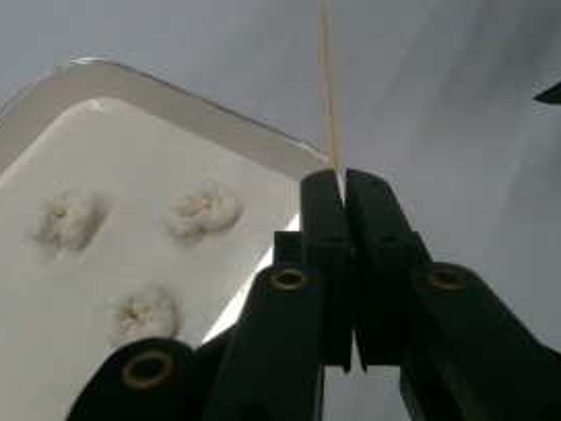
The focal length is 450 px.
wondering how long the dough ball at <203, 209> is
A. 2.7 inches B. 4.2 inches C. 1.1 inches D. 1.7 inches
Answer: C. 1.1 inches
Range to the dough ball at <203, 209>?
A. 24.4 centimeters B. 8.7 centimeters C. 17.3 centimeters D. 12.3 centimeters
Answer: C. 17.3 centimeters
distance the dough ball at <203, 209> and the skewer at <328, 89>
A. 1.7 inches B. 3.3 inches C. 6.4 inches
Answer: B. 3.3 inches
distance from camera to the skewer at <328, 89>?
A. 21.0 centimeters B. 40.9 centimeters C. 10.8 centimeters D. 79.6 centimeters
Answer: A. 21.0 centimeters
